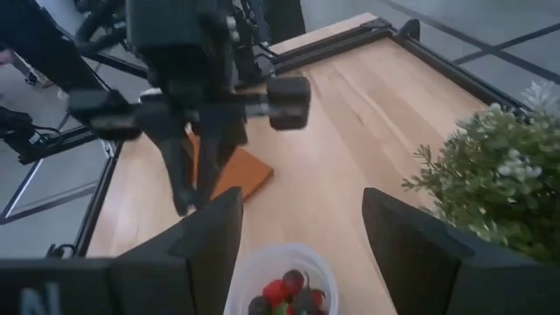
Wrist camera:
Input: Need depth of the spot at x=235, y=164 from the camera. Answer in centimetres. Reply in plain English.
Output: 51.3 centimetres, roughly.
Input: Need depth of the spot at x=444, y=87 from the camera. Answer in centimetres. Reply in plain English.
Output: 52.6 centimetres, roughly.
Input: Need depth of the spot at x=507, y=158 from the camera. Answer in centimetres. Reply in plain English.
Output: 17.0 centimetres, roughly.
Input: Need depth of the spot at x=380, y=301 from the camera. Answer in centimetres. Reply in plain English.
Output: 30.2 centimetres, roughly.
Input: Need depth of the spot at x=472, y=120 from the camera. Answer in centimetres. Reply in plain English.
Output: 20.6 centimetres, roughly.
Input: Need depth of the spot at x=414, y=147 from the camera. Answer in centimetres. Reply in plain English.
Output: 44.3 centimetres, roughly.
